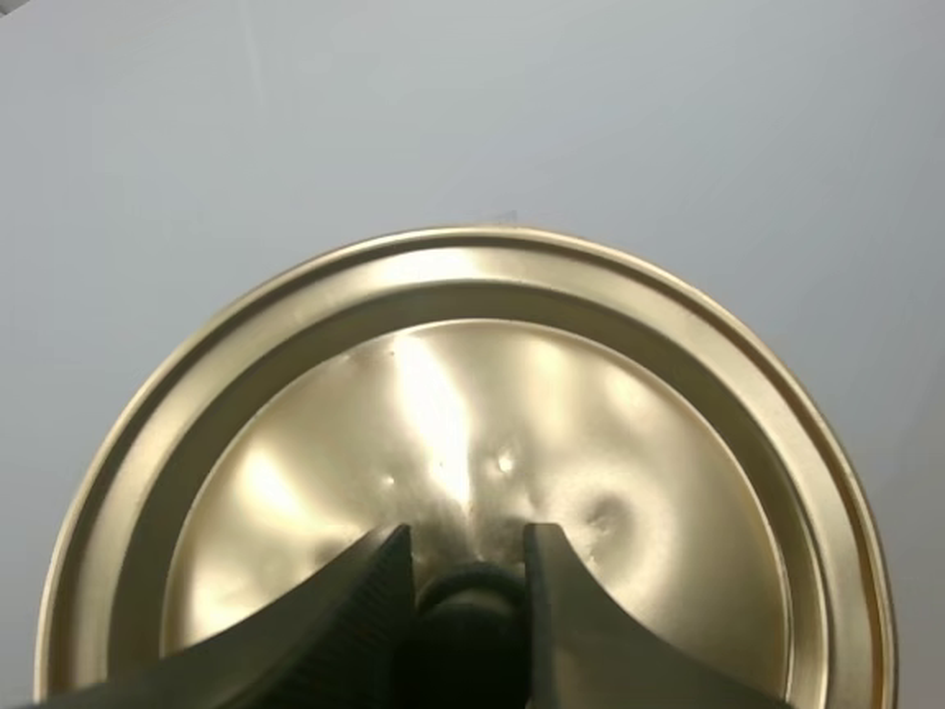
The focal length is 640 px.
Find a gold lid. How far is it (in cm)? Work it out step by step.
Pixel: (655, 476)
Opposite edges: (106, 443), (874, 527)
Size in pixels = √((874 − 106)² + (527 − 443)²) = 773 px
Physical size ≈ 16.1 cm
Distance from the camera = focal length × physical size / size in pixels = 640 × 16.1 / 773 = 13.3 cm
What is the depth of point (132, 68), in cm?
32.0
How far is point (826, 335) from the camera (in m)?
0.423
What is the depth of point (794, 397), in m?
0.129
